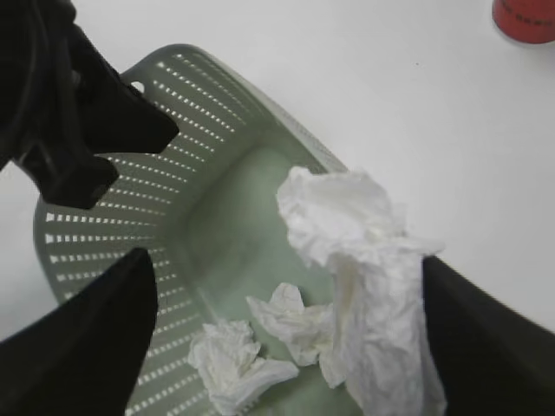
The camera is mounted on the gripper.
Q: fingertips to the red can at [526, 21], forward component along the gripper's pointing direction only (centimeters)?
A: Moving straight along its axis, the tool tip reaches the level of the red can at [526, 21] after 17.9 cm.
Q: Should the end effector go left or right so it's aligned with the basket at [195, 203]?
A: Relative to the gripper, the basket at [195, 203] is on the left.
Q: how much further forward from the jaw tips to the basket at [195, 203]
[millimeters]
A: The gripper's remaining advance to be level with the basket at [195, 203] is 200 mm.
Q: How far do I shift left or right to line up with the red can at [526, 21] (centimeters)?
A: Relative to the jaws, the side-to-side position of the red can at [526, 21] is 15.8 cm right.
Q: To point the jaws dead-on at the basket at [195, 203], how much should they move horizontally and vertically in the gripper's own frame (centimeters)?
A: To center the basket at [195, 203] on the tool axis, the gripper moves 5.9 cm left and 7.2 cm down.
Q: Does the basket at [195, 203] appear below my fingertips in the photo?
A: No.
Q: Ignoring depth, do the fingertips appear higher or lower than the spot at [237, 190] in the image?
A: In the image, the fingertips appear lower than the spot at [237, 190].
